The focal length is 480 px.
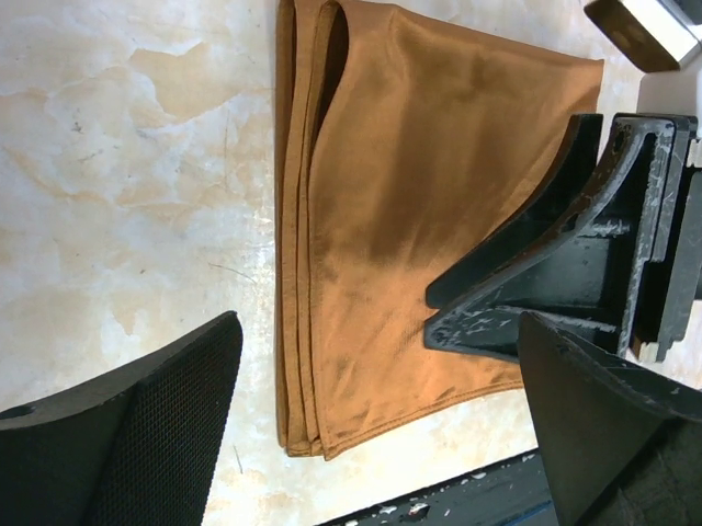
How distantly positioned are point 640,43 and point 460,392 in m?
0.24

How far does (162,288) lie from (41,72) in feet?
0.31

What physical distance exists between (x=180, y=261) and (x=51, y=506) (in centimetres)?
15.8

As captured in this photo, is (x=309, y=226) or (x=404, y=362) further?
(x=404, y=362)

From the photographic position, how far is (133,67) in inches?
7.50

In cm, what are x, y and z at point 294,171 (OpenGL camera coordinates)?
(-2.7, 4.5, -23.5)

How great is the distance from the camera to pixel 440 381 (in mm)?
324

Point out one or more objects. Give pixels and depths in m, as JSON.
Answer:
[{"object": "napkin", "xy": [400, 208], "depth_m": 0.275}]

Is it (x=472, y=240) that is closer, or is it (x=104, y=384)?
(x=104, y=384)

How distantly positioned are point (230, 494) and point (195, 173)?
0.558 feet

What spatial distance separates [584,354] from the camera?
10.4 cm

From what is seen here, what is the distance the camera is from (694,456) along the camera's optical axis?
0.06 meters

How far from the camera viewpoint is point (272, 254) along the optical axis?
240 mm

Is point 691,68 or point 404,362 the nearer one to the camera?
point 691,68

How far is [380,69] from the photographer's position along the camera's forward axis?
0.25 m

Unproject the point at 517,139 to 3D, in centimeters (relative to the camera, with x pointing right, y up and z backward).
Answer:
(11.3, 8.4, -31.4)

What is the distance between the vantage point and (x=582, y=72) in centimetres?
32.9

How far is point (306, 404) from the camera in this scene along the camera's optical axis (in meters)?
0.27
